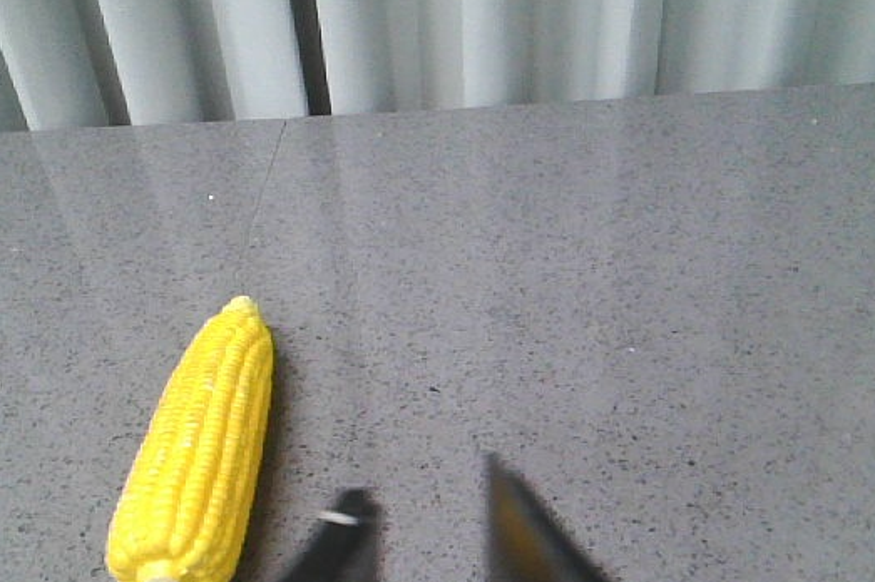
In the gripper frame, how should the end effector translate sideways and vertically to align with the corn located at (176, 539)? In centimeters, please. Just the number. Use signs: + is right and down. -9.1, 10.5
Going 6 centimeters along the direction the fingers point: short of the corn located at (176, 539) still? yes
